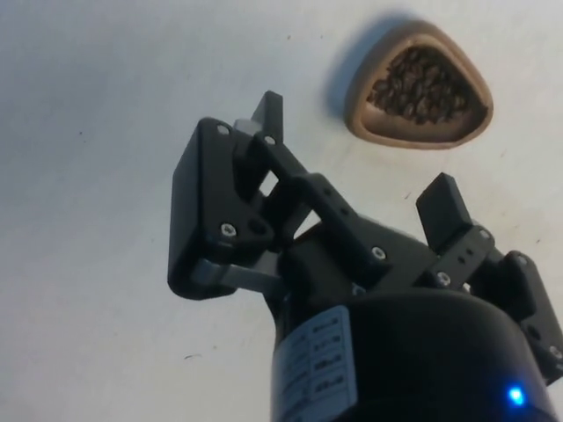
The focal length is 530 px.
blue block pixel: Not found.
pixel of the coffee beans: x=422, y=82
